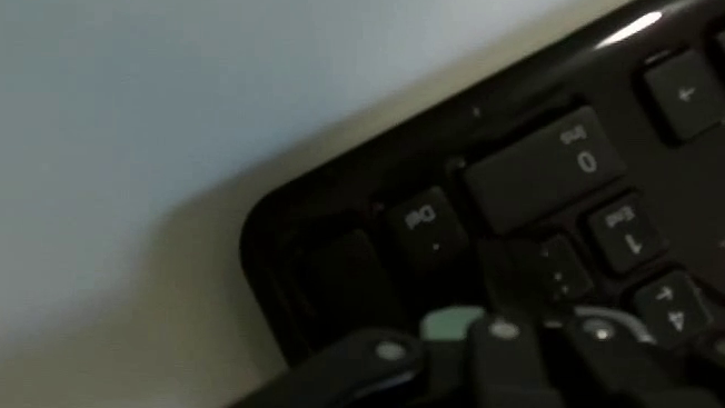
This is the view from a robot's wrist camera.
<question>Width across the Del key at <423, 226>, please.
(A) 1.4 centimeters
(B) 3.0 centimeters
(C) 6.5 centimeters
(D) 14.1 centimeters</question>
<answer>A</answer>
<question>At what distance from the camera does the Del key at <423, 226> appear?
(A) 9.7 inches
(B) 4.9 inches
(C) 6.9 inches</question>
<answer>C</answer>
